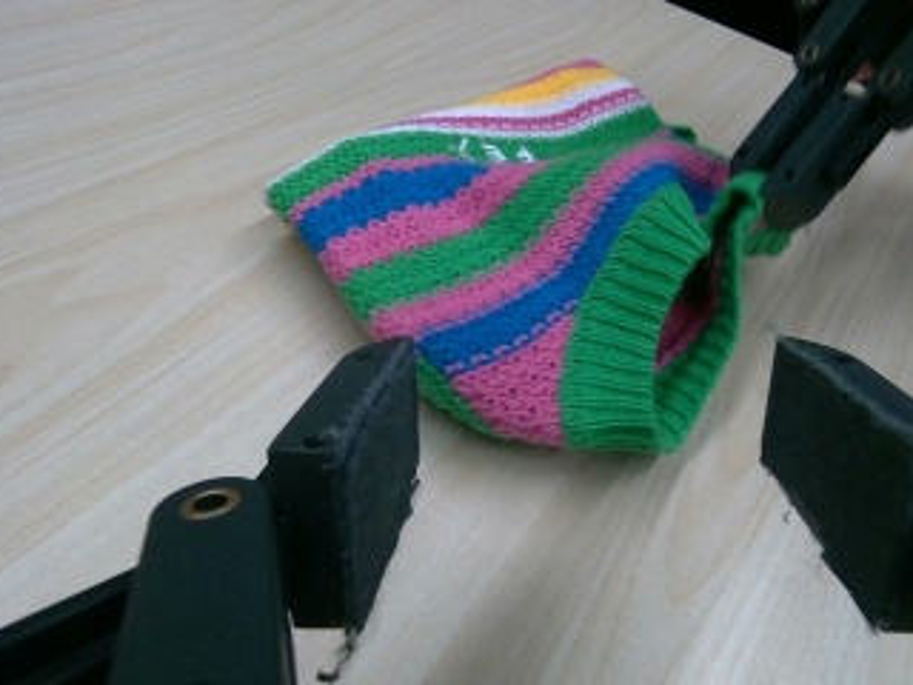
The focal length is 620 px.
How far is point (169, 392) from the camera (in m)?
0.16
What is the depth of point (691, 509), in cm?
16.7
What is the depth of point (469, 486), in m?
0.16
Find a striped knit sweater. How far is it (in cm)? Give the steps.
Location: (520, 235)
Endpoints: (380, 131), (714, 376)
Apparent size = √((714 − 380)² + (376 − 131)²) = 414 px
Physical size ≈ 12.8 cm
Distance = focal length × physical size / apparent size = 620 × 12.8 / 414 = 19.2 cm
